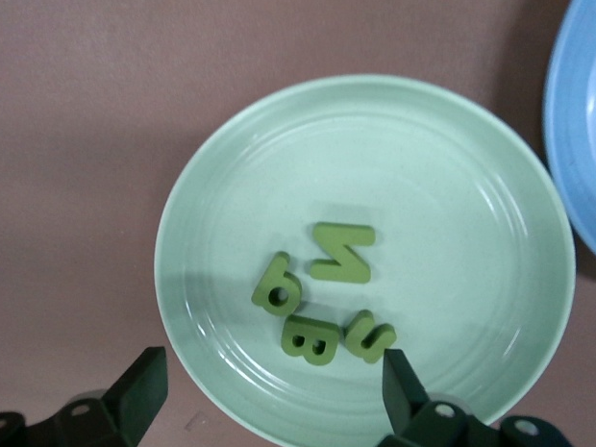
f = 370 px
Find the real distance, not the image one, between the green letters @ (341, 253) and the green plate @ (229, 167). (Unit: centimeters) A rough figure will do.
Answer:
Approximately 7 centimeters.
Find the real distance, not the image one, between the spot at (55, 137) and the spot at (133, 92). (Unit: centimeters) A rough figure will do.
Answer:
Approximately 5 centimeters.
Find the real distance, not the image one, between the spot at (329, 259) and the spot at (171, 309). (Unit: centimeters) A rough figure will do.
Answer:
Approximately 9 centimeters.
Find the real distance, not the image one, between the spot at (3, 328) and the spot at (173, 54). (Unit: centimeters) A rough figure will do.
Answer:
Approximately 21 centimeters.
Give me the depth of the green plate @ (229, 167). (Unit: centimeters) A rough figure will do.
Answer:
18 centimeters.
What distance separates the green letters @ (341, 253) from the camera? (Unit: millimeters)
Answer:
Maybe 190 millimeters.
